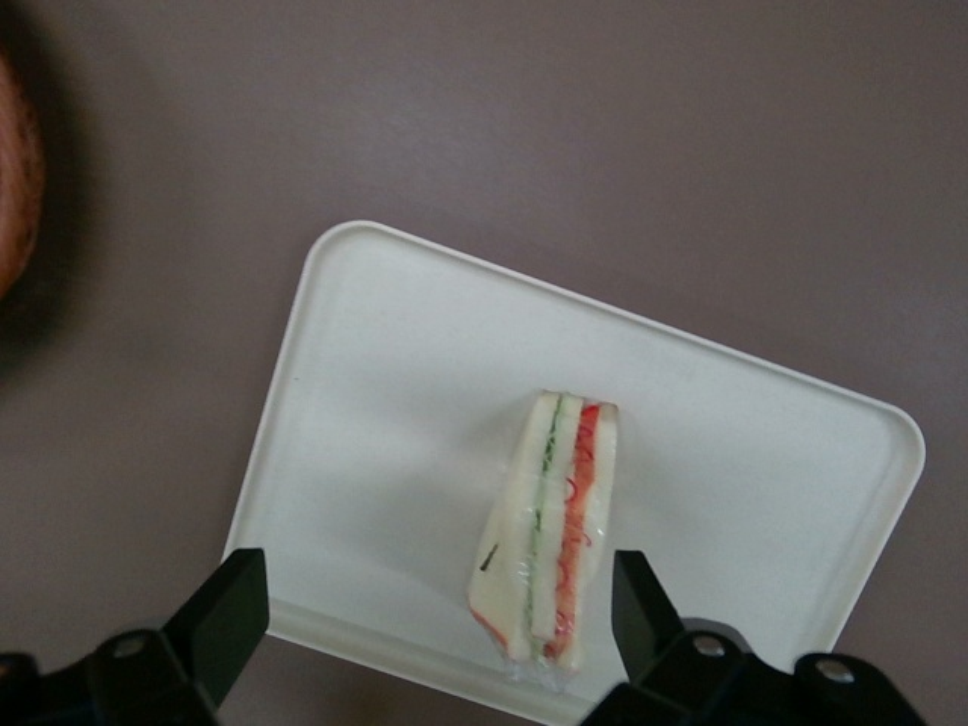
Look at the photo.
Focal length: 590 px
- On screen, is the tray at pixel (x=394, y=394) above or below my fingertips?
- Above.
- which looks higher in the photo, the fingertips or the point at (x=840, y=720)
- The fingertips.
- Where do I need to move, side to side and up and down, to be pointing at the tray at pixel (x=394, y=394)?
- 4.3 cm to the left, 0.7 cm up.
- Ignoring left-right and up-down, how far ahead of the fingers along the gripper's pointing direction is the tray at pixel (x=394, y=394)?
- 19.2 cm.
